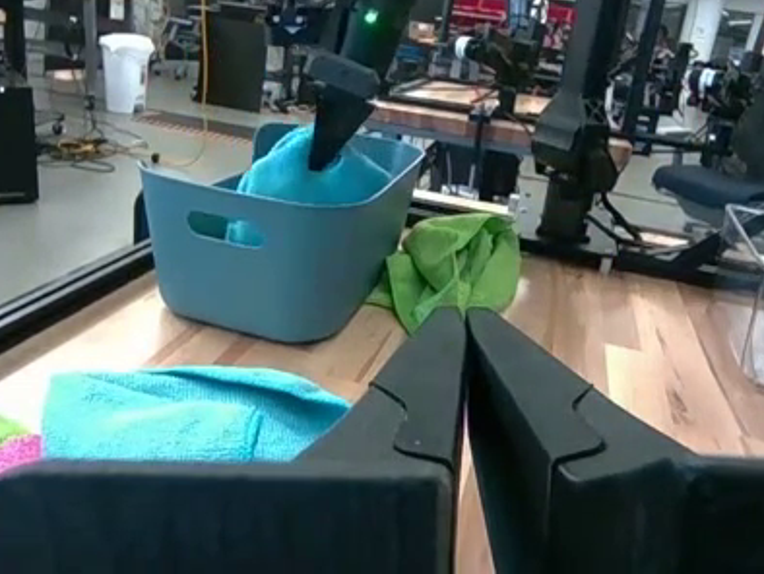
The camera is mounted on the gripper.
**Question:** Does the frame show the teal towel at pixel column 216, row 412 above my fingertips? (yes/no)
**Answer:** No.

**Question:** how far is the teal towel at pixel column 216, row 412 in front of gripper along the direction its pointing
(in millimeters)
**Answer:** 102 mm.

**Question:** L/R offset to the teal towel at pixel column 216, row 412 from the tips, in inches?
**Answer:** Left by 3.3 in.

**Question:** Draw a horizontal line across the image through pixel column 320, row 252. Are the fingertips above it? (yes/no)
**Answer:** No.

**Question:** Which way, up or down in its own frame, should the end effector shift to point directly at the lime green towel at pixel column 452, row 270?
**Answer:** Down.

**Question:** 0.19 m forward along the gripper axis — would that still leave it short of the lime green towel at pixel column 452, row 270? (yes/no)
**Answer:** Yes.

